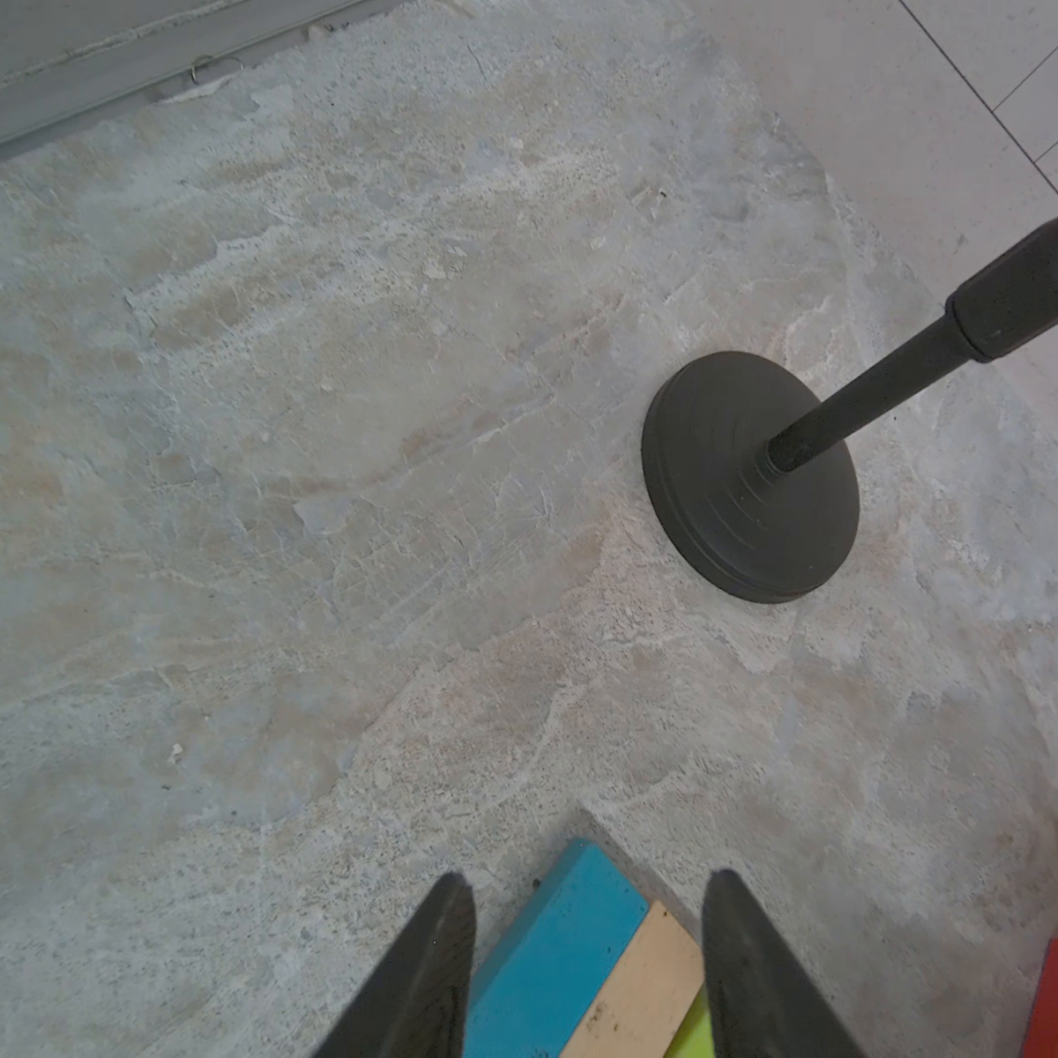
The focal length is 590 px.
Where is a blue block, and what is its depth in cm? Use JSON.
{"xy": [541, 975], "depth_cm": 17.3}
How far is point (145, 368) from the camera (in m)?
0.186
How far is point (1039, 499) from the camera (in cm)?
36.6
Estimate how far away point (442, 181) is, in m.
0.251
